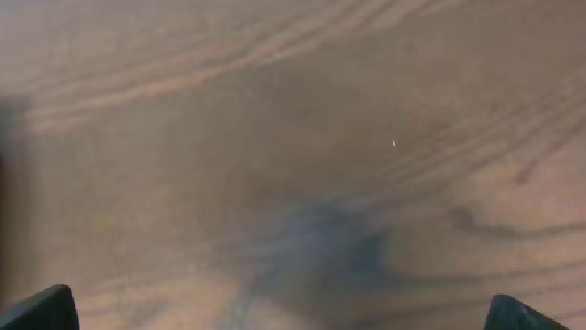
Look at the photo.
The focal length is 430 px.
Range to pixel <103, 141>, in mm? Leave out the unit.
359
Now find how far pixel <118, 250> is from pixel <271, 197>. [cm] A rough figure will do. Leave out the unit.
12
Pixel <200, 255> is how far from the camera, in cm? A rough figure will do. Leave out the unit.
30
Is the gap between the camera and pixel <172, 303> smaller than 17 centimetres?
no
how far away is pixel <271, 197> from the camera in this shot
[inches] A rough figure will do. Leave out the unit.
12
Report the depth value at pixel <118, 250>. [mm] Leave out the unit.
307
